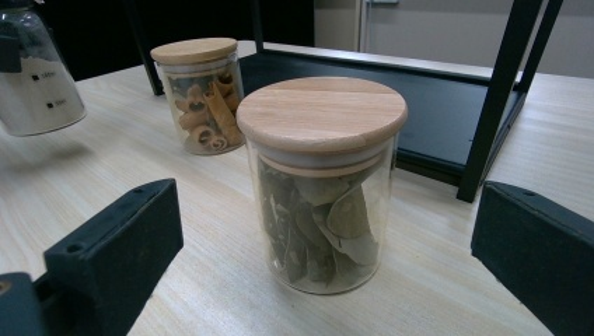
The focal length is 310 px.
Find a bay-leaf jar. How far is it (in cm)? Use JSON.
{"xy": [320, 122], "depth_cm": 11.0}
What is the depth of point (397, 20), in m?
1.591
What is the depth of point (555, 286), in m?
0.065
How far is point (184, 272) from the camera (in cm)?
16.0
